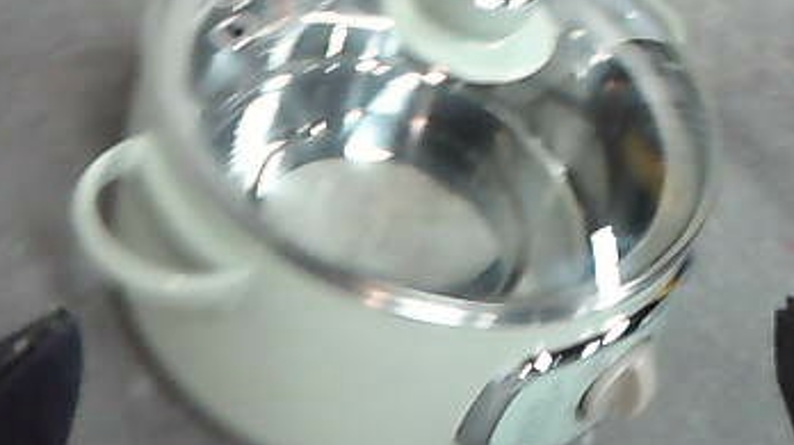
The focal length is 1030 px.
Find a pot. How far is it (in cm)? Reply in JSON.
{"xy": [409, 172], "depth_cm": 55.8}
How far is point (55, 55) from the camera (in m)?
0.571
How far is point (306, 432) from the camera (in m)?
0.394
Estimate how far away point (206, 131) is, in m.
0.398
